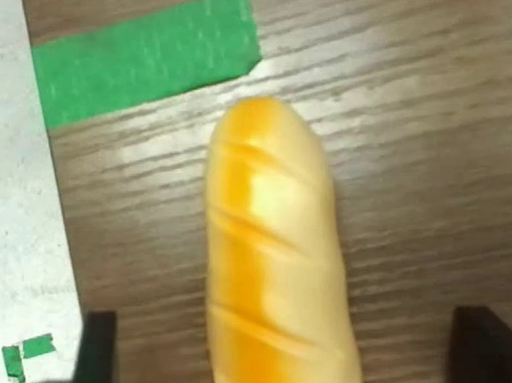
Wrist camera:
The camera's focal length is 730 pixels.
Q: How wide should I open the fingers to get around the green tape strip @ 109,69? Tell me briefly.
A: It's about 22 mm across.
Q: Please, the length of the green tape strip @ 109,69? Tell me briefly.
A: Roughly 60 mm.
